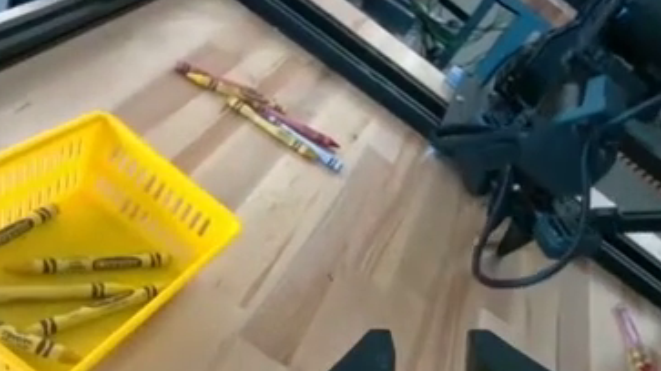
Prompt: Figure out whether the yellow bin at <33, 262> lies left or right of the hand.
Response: left

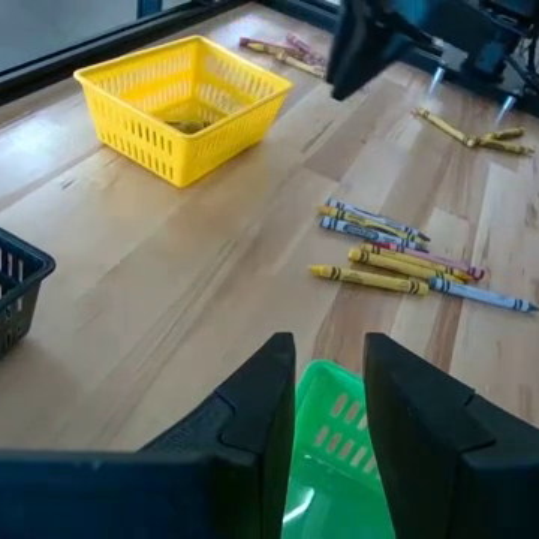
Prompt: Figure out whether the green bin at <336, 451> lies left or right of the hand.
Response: right

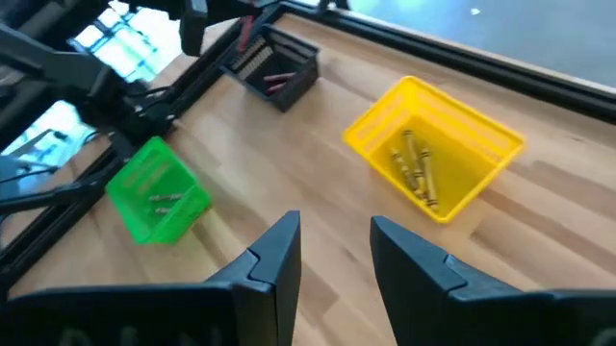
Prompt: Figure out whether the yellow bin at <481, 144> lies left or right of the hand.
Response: right

